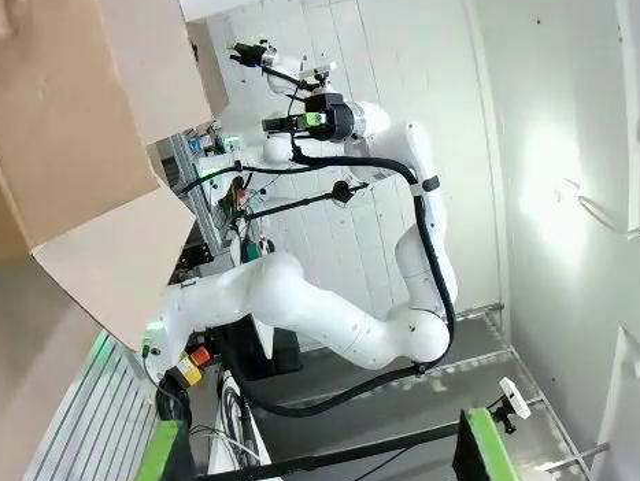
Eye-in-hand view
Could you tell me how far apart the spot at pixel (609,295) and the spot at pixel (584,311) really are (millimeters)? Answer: 300 mm
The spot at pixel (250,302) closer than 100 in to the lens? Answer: yes
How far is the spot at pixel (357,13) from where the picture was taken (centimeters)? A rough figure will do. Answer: 285 cm
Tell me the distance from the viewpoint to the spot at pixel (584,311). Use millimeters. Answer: 2704 mm
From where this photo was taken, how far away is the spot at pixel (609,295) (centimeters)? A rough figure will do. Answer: 243 cm
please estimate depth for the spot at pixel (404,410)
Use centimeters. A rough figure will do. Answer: 355 cm
